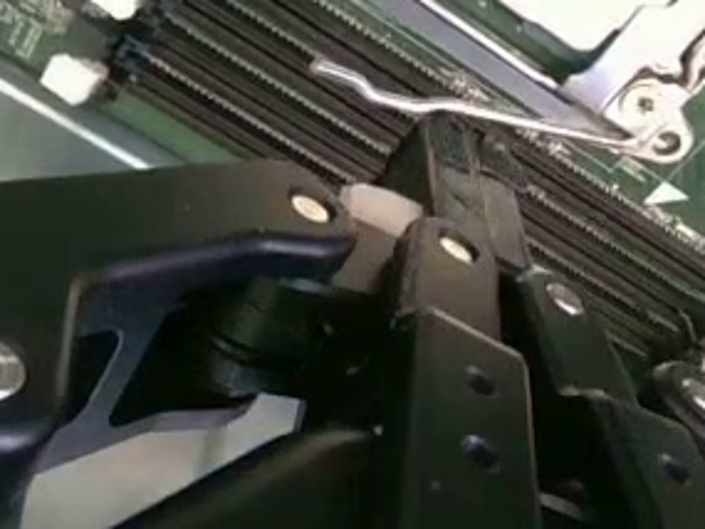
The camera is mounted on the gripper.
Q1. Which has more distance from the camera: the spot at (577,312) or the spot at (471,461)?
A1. The spot at (577,312)

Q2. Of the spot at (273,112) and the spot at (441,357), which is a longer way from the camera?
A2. The spot at (273,112)

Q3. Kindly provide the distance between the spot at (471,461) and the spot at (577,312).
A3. Approximately 48 mm

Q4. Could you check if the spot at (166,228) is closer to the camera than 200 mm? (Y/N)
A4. Y

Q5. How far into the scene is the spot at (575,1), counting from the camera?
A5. Approximately 174 mm

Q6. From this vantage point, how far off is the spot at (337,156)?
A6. Approximately 204 mm

